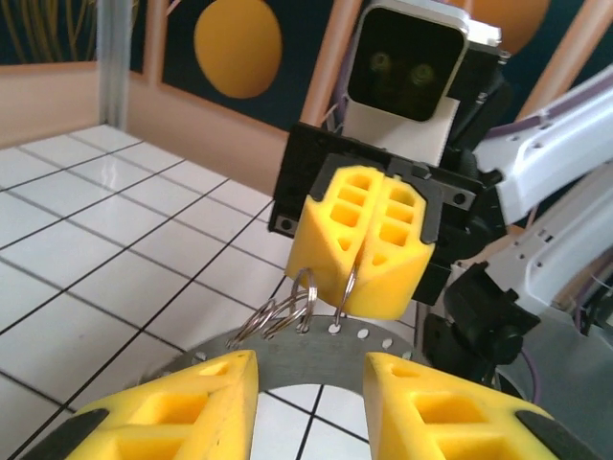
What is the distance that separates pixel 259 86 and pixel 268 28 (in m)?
0.102

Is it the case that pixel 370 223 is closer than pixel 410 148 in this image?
Yes

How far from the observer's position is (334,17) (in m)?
0.637

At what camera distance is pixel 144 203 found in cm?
59.3

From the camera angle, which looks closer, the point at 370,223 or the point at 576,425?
the point at 370,223

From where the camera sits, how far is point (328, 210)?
138 mm

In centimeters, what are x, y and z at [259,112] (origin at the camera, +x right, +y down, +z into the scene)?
(-9.0, -23.5, 74.6)

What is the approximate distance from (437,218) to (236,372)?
10.3 cm

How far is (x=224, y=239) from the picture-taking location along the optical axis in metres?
0.579

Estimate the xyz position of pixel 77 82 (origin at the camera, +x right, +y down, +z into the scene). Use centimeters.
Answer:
(-44.6, -29.2, 73.5)

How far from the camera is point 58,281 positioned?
1.383ft

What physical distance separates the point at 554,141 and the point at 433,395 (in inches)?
11.32

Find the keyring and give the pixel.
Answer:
(309,313)

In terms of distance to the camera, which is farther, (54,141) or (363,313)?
(54,141)

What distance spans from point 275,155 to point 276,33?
223 mm

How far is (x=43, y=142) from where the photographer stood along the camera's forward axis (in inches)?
25.71

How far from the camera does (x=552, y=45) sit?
56.2 cm

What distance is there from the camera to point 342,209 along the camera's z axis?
142mm
